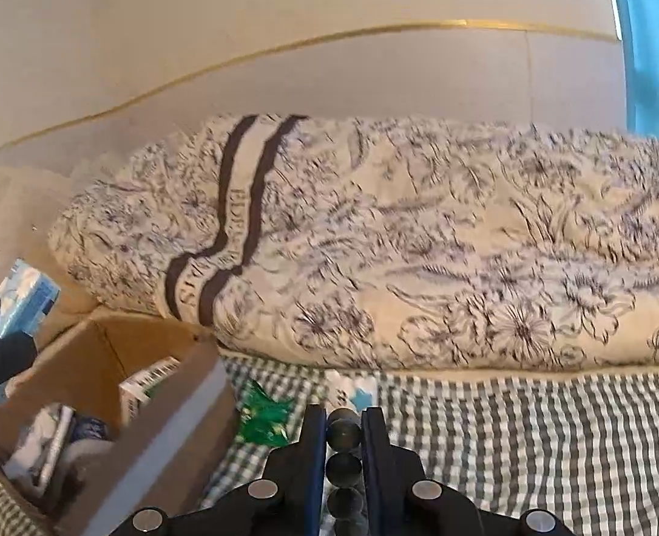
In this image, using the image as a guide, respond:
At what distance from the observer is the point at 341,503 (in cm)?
10.4

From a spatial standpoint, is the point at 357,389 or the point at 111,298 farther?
the point at 111,298

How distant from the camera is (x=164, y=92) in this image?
1321 mm

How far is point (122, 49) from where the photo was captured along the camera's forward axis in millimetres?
1304

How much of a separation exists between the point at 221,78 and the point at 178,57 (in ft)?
0.81

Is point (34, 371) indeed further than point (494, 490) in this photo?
Yes

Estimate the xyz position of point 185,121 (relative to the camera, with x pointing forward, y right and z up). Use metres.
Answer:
(1.338, -0.567, 0.594)

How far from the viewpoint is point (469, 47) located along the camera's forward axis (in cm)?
91.9

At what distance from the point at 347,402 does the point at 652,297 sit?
41.4 cm

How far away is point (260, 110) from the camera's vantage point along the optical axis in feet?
4.01

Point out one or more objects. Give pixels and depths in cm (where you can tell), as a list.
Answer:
- small carton (149,383)
- floral duvet (463,253): 53.6 cm
- checked blanket (585,459): 27.4 cm
- green wrapper (267,417): 40.8 cm

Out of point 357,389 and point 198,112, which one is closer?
point 357,389

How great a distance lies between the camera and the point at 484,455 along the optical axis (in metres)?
0.32

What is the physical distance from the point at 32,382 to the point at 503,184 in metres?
0.76

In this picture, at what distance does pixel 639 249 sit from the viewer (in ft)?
1.35

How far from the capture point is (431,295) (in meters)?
0.46

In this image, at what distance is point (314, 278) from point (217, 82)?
1.04 metres

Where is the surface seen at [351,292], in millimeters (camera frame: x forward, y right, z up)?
(522, 30, -33)
